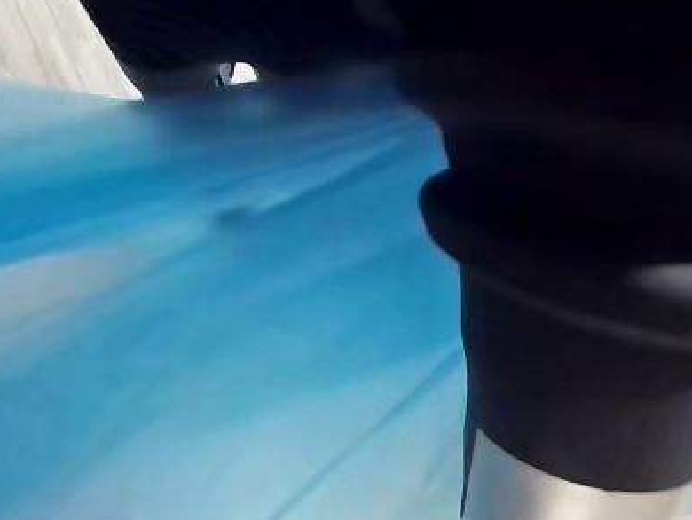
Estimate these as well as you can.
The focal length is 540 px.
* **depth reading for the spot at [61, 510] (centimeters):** 12.5
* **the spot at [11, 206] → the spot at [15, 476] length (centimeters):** 5.8
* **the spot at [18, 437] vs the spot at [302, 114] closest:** spot at [302, 114]
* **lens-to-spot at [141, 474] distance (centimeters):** 12.8
